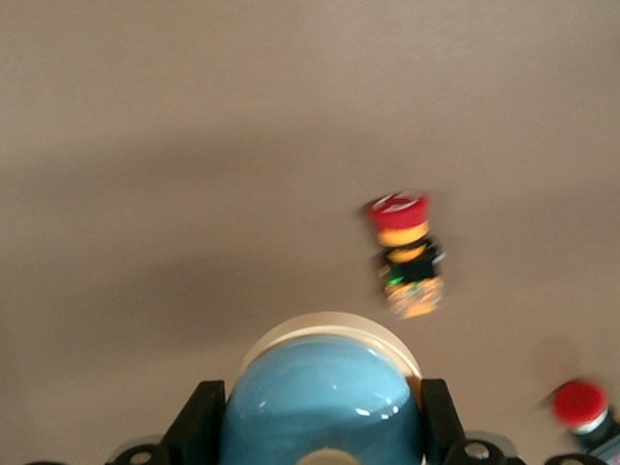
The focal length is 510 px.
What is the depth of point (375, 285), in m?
0.356
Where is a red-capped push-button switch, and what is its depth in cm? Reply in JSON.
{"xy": [406, 254], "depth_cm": 32.4}
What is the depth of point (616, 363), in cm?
38.7
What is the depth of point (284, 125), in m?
0.325
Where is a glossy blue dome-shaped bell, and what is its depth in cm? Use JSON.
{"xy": [314, 392], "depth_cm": 12.7}
